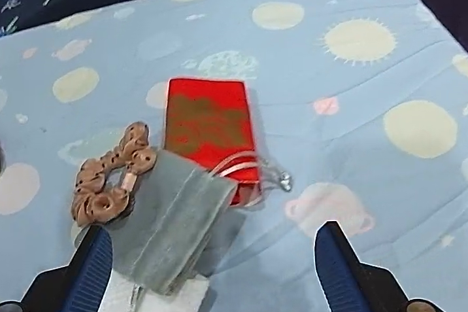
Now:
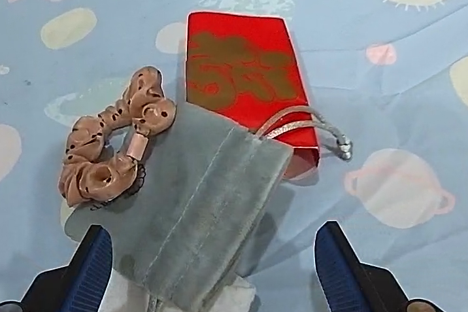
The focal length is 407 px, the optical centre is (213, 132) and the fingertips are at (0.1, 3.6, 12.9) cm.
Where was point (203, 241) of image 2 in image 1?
[170, 246]
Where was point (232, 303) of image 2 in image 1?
[191, 290]
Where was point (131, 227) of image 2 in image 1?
[123, 239]
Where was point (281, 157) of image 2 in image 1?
[226, 189]
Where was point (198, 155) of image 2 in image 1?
[170, 187]
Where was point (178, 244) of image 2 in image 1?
[153, 248]
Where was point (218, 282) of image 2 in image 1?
[180, 274]
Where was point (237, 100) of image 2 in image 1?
[201, 148]
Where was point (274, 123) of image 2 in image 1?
[225, 165]
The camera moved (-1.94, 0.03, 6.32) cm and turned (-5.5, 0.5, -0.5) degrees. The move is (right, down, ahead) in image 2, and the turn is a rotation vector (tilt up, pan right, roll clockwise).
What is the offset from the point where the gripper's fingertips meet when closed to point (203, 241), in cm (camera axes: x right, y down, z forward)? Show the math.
In image 1: (170, 246)
Lens distortion: too large to triangulate
Depth by eye ≈ 13.1 cm
Right of the camera = (x − centre x) × depth ÷ focal length = (203 − 213) × 13.1 ÷ 407 = -0.3 cm
Down from the camera = (y − centre y) × depth ÷ focal length = (241 − 132) × 13.1 ÷ 407 = 3.5 cm
Offset = (right, down, depth) − fingertips = (-0.3, 3.5, 13.1) − (0.1, 3.6, 12.9) = (-0.4, -0.1, 0.2) cm
Would closing now pinch that exact spot? yes
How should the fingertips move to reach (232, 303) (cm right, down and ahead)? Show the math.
In image 1: (191, 290)
Lens distortion: large, but it mostly cancels out here
Without the rotation = (191, 290) rotated by (5.5, -0.5, 0.5) degrees = (187, 246)
Disparity in y = 246 − 303 = -57 px
Pixels from centre = 246 − 132 = 114 px
Depth = (focal length × move down − pixels from centre × move ahead) ÷ disparity = (407 × 0.03 − 114 × 6.32) ÷ (-57) = (12.21 − 720.48) ÷ (-57) = -708.27 ÷ (-57) = 12.4 cm
Right of the camera ≈ 0.6 cm
Down from the camera ≈ 5.6 cm
Offset = (right, down, depth) − fingertips = (0.6, 5.6, 12.4) − (0.1, 3.6, 12.9) = (0.5, 2.0, -0.5) cm
Would closing now pinch that exact spot? maybe
